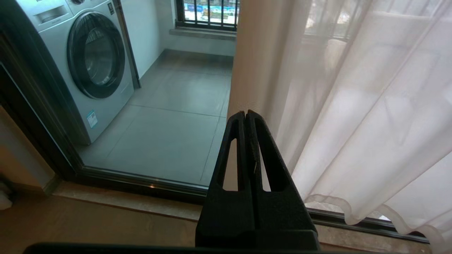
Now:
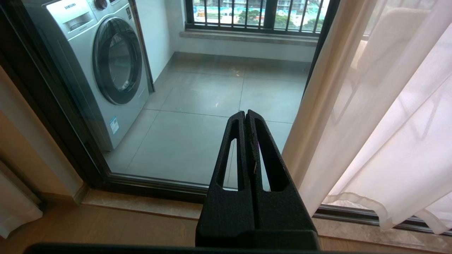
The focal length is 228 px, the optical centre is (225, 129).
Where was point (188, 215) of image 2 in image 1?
[155, 210]
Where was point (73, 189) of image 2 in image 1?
[43, 181]
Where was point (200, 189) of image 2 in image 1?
[170, 186]
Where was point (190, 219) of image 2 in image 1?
[158, 214]
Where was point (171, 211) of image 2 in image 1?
[140, 206]
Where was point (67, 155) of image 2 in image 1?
[37, 145]
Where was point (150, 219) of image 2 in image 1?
[118, 212]
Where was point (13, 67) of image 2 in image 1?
out of view
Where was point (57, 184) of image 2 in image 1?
[27, 173]
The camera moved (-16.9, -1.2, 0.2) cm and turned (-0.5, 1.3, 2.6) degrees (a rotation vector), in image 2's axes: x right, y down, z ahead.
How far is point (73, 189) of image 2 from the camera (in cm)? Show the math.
Same point in image 1: (43, 181)
Lens distortion: small
Without the rotation = (43, 181) rotated by (0.5, -1.3, -2.6) degrees = (37, 188)
Parallax in x = 37 - 73 = -36 px
Pixels from centre = 37 - 225 = -188 px
Depth = (focal length * move right - pixels from centre * move ahead) / parallax = (228 * (-16.9) - (-188) * 0.2) / (-36) = (-3853.2 - (-37.6)) / (-36) = -3815.6 / (-36) = 106.0 cm
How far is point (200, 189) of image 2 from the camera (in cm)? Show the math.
Same point in image 1: (170, 186)
Lens distortion: small
Without the rotation = (170, 186) rotated by (0.5, -1.3, -2.6) degrees = (167, 187)
Parallax in x = 167 - 200 = -33 px
Pixels from centre = 167 - 225 = -58 px
Depth = (focal length * move right - pixels from centre * move ahead) / parallax = (228 * (-16.9) - (-58) * 0.2) / (-33) = (-3853.2 - (-11.6)) / (-33) = -3841.6 / (-33) = 116.4 cm
